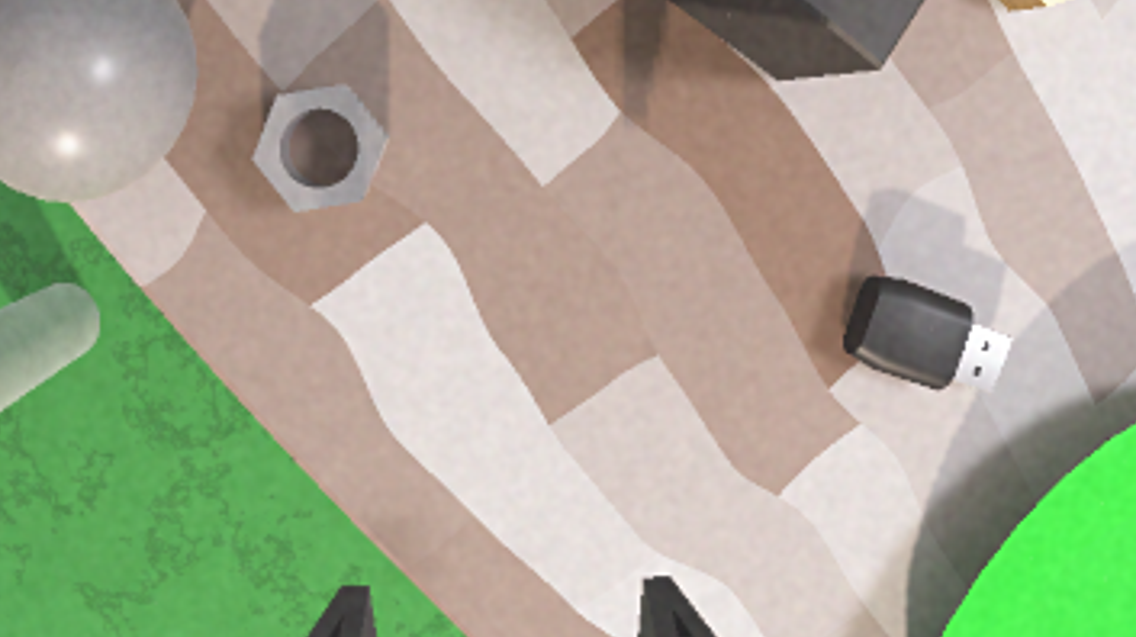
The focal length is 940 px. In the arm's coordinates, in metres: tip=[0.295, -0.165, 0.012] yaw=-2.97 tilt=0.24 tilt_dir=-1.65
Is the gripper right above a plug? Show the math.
Plug: pixel (921, 336)
Where the gripper would land: (491, 516)
Offset right in the picture ≈ 0.080 m
Offset up in the picture ≈ 0.034 m
Picture right, in the arm's axes = (cos(yaw), sin(yaw)) = (cos(-2.97), sin(-2.97)) = (-0.985, -0.171)
Picture up, in the arm's axes = (-sin(yaw), cos(yaw)) = (0.171, -0.985)
Move = offset right × picture right + offset up × picture up = 0.080 × (-0.985, -0.171) + 0.034 × (0.171, -0.985) = (-0.073, -0.047) m
Target = tip + move = (0.295, -0.165) + (-0.073, -0.047) = (0.222, -0.212) m
Length of the move = √((-0.073)² + (-0.047)²) = 0.087 m
Lined up (within 0.02 m)? 0.087 ≥ 0.02, so no
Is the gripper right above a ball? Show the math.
Ball: pixel (75, 75)
Where the gripper would land: (491, 516)
Offset right in the picture ≈ -0.057 m
Offset up in the picture ≈ 0.082 m
Picture right, in the arm's axes = (cos(yaw), sin(yaw)) = (cos(-2.97), sin(-2.97)) = (-0.985, -0.171)
Picture up, in the arm's axes = (-sin(yaw), cos(yaw)) = (0.171, -0.985)
Move = offset right × picture right + offset up × picture up = -0.057 × (-0.985, -0.171) + 0.082 × (0.171, -0.985) = (0.070, -0.071) m
Target = tip + move = (0.295, -0.165) + (0.070, -0.071) = (0.365, -0.236) m
Length of the move = √(0.070² + (-0.071)²) = 0.100 m
Lined up (within 0.02 m)? 0.100 ≥ 0.02, so no
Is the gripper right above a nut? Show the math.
Nut: pixel (278, 149)
Where the gripper would land: (491, 516)
Offset right in the picture ≈ -0.034 m
Offset up in the picture ≈ 0.070 m
Picture right, in the arm's axes = (cos(yaw), sin(yaw)) = (cos(-2.97), sin(-2.97)) = (-0.985, -0.171)
Picture up, in the arm's axes = (-sin(yaw), cos(yaw)) = (0.171, -0.985)
Move = offset right × picture right + offset up × picture up = -0.034 × (-0.985, -0.171) + 0.070 × (0.171, -0.985) = (0.045, -0.063) m
Target = tip + move = (0.295, -0.165) + (0.045, -0.063) = (0.340, -0.228) m
Length of the move = √(0.045² + (-0.063)²) = 0.077 m
Lined up (within 0.02 m)? 0.077 ≥ 0.02, so no
